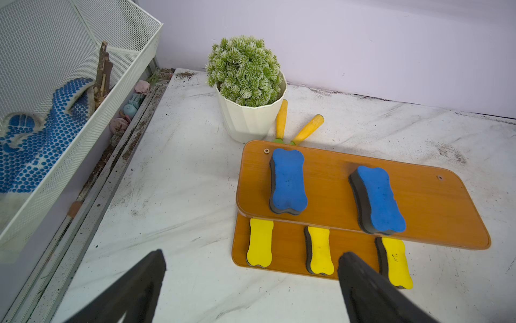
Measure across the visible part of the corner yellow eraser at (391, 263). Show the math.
Actual span ≈ 4.4 cm
Endpoints: (380, 266), (407, 260)
Apparent span = √((407 - 380)² + (266 - 260)²) = 28 px
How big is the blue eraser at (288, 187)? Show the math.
Actual span ≈ 6.8 cm
Endpoints: (288, 212), (289, 150)
Apparent span = √((289 - 288)² + (212 - 150)²) = 62 px
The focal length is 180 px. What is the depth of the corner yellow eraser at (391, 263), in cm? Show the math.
Depth = focal length · actual span / apparent span = 180 · 4.4 / 28 = 28.3 cm
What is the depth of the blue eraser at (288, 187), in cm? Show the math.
Depth = focal length · actual span / apparent span = 180 · 6.8 / 62 = 19.7 cm
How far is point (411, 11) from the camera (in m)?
0.377
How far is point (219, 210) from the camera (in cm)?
34.0
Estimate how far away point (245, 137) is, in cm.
39.2
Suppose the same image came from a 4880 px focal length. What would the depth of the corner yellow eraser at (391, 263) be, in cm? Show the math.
Depth = focal length · actual span / apparent span = 4880 · 4.4 / 28 = 766.9 cm
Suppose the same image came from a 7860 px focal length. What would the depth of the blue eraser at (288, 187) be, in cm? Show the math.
Depth = focal length · actual span / apparent span = 7860 · 6.8 / 62 = 862.1 cm
